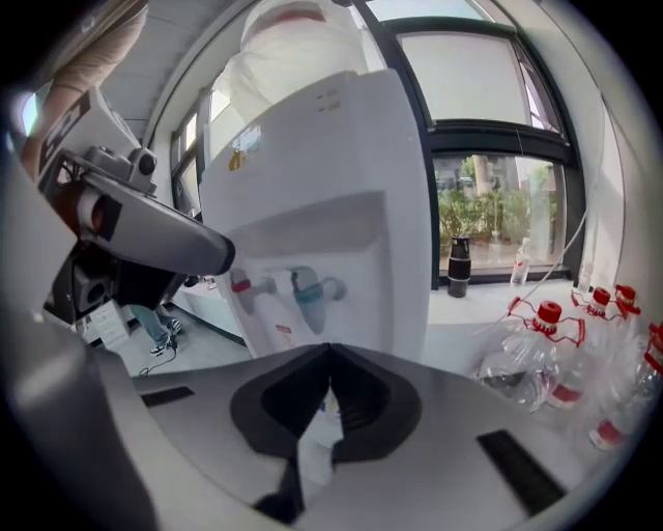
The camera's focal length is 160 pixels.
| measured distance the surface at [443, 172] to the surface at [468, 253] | 40.1 centimetres |
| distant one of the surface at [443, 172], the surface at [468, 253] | The surface at [443, 172] |
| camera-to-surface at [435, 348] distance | 43.2 centimetres |
